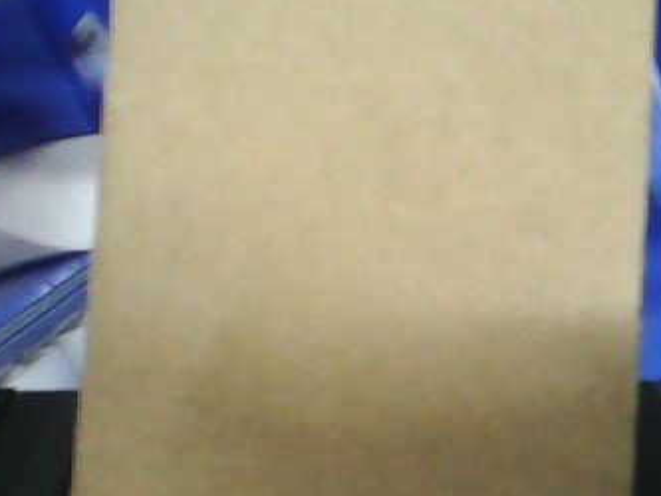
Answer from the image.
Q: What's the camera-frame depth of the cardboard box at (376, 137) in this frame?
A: 9.2 cm.
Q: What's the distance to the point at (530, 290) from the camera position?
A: 9.1 cm.
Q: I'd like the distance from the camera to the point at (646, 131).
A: 9.1 cm.
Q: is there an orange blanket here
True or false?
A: False.
